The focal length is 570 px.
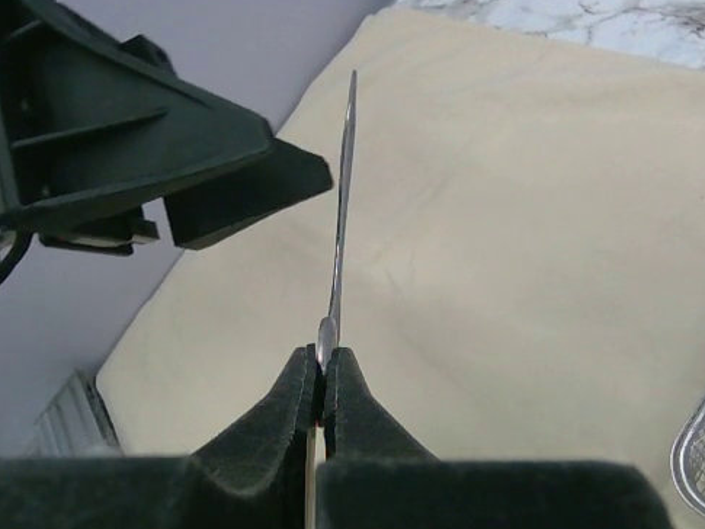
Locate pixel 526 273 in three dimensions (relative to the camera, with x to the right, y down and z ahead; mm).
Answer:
(132, 7, 430)

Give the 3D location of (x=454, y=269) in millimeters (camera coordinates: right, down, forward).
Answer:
(84, 5, 471)

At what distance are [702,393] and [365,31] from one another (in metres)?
0.569

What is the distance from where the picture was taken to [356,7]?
0.758 m

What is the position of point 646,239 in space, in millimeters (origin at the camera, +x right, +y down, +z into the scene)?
(201, -17, 389)

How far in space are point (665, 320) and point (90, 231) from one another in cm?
33.3

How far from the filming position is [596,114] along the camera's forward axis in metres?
0.461

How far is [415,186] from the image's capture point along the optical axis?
21.30 inches

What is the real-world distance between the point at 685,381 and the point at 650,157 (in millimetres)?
170

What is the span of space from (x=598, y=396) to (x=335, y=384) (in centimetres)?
29.9

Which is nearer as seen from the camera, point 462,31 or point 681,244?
point 681,244

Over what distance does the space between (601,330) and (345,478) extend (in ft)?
1.260

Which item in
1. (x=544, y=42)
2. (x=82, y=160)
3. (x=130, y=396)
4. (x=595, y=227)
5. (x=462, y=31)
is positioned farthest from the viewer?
(x=130, y=396)

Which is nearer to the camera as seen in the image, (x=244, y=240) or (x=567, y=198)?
(x=567, y=198)

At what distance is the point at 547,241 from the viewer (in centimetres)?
43.2

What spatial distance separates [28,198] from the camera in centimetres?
17.6

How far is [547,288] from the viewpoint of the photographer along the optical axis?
0.414 meters

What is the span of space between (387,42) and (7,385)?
0.629m

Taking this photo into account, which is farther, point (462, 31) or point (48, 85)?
point (462, 31)

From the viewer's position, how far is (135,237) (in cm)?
23.9

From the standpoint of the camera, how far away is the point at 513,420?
1.254ft

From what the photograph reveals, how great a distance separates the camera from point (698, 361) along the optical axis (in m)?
0.335

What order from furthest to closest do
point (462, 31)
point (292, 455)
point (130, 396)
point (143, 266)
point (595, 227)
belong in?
1. point (143, 266)
2. point (130, 396)
3. point (462, 31)
4. point (595, 227)
5. point (292, 455)
